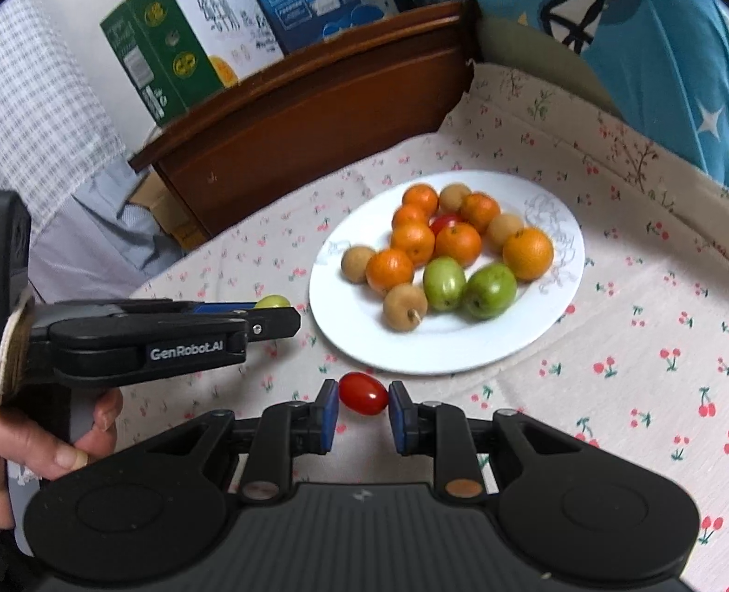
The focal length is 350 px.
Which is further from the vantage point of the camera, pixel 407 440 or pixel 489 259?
pixel 489 259

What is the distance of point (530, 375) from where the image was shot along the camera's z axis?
168 millimetres

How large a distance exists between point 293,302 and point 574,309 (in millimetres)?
214

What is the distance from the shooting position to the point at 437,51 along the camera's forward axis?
0.338m

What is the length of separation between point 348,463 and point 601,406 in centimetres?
13.9

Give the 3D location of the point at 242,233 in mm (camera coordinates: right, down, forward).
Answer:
(-151, -78, 405)

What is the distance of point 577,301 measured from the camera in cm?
18.2

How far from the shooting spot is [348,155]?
43.3 cm

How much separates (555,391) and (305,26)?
670 mm

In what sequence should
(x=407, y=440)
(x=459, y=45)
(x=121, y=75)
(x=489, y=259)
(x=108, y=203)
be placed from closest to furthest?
1. (x=407, y=440)
2. (x=489, y=259)
3. (x=459, y=45)
4. (x=108, y=203)
5. (x=121, y=75)

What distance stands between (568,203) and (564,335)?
0.132 metres

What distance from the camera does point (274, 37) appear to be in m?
0.517

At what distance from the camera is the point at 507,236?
21.6cm

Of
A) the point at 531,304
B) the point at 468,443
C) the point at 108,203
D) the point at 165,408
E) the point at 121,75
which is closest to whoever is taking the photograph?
the point at 468,443

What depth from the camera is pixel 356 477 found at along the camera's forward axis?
167 mm

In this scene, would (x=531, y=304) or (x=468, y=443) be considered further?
(x=531, y=304)

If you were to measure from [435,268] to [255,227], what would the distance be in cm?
26.7

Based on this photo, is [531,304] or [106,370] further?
[531,304]

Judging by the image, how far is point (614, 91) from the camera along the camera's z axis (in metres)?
0.154

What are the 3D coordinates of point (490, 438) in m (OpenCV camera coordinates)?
(0.036, 0.040, 0.088)

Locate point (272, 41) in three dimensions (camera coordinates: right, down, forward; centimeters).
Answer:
(-17.2, -48.7, 51.0)

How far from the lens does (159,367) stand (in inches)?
4.03

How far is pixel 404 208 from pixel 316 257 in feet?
0.320
